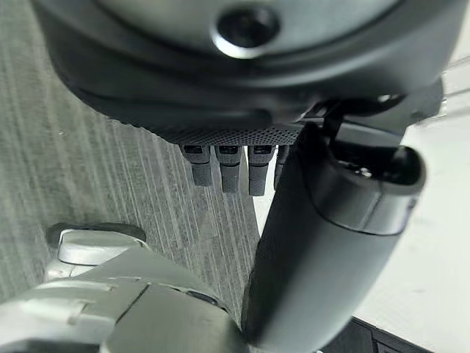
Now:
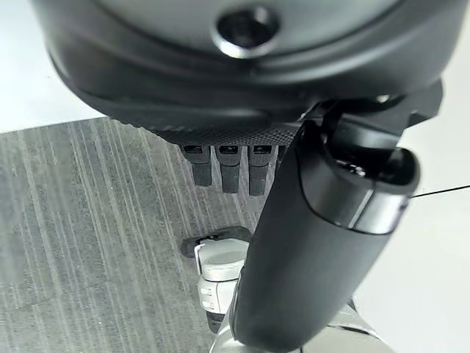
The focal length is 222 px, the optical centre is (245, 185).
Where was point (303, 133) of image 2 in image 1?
on the gripper
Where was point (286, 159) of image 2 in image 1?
on the gripper
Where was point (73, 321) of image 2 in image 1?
out of view
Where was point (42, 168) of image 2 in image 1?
out of view
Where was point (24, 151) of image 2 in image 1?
out of view
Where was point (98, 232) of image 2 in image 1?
out of view
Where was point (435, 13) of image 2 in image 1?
on the gripper
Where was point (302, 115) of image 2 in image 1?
on the gripper
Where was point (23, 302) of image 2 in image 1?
out of view
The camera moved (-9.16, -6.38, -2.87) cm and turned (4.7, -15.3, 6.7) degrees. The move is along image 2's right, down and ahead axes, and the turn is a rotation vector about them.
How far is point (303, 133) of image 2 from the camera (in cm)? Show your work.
In image 1: it moves with the camera, so can't triangulate
Estimated depth ≈ 6.6 cm
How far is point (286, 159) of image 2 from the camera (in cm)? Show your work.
In image 1: it moves with the camera, so can't triangulate
Estimated depth ≈ 6.8 cm
